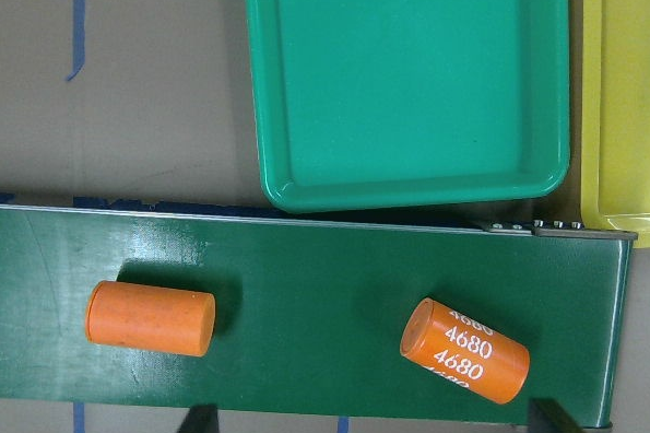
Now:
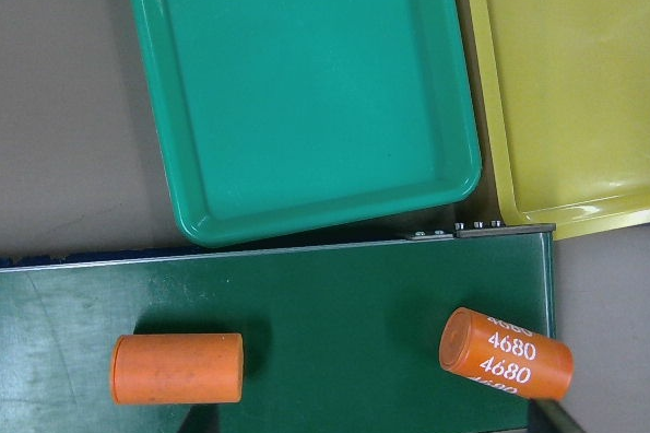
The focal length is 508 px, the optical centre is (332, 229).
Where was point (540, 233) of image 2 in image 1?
[618, 240]
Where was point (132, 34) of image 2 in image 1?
out of view
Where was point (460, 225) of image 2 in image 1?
[539, 222]
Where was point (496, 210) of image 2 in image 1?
[577, 210]
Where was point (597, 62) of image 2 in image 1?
out of view
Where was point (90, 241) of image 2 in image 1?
[179, 192]
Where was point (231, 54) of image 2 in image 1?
[331, 24]
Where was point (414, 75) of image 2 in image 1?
[512, 64]
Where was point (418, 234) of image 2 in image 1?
[496, 226]
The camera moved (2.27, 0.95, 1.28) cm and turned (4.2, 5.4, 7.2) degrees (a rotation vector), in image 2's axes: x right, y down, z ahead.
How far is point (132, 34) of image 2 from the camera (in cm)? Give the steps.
In image 1: out of view, so can't triangulate
Depth by eye ≈ 41.1 cm
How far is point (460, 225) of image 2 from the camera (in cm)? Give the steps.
In image 1: (539, 222)
Lens distortion: small
Without the rotation = (539, 222) rotated by (-4.2, -5.4, -7.2) degrees = (485, 237)
Disparity in x = 485 − 460 = 25 px
Pixels from centre = 485 − 332 = 153 px
Depth = (focal length × move right − pixels from centre × move ahead) / disparity = (508 × 2.27 − 153 × 1.28) / 25 = (1153.16 − 195.84) / 25 = 957.32 / 25 = 38.3 cm
